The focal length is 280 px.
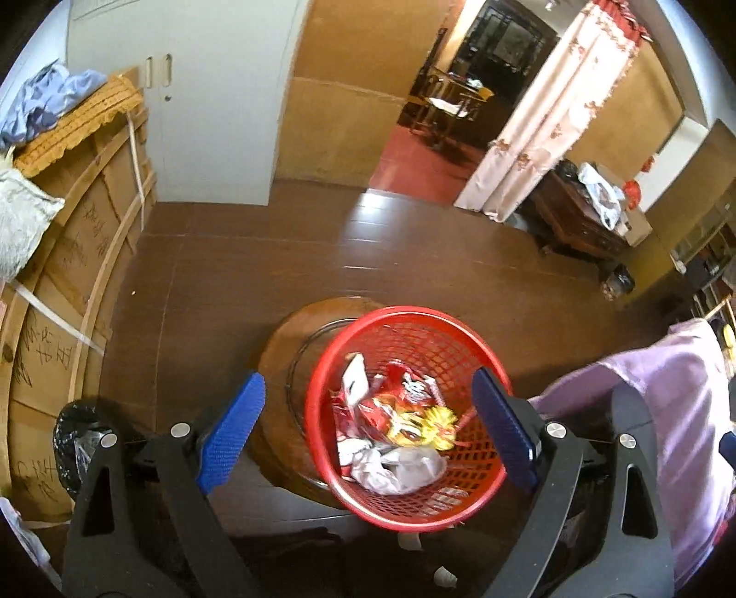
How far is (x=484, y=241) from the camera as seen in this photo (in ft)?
4.83

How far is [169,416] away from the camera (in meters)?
0.56

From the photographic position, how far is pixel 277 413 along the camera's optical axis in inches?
13.31

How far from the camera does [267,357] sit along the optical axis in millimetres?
376

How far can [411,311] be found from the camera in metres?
0.27

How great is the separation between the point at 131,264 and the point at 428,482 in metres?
1.03

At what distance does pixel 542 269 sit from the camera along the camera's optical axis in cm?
153.2

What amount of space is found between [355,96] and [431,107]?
187.8cm

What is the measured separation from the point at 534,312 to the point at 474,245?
478 millimetres

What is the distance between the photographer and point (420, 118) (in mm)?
2541

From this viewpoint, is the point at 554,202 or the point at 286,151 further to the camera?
the point at 554,202

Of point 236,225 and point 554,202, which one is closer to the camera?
point 236,225

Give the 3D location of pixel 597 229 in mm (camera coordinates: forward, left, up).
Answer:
(1336, -1460, 412)

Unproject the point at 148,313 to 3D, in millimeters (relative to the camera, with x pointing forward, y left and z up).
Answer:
(669, 669, -57)

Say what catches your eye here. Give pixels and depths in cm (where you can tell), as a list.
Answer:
- yellow net (430, 425)
- purple cloth (686, 395)
- white card (354, 379): 25.9 cm

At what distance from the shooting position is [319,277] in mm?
979

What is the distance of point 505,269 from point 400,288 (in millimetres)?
691

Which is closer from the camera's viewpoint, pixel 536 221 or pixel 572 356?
pixel 572 356
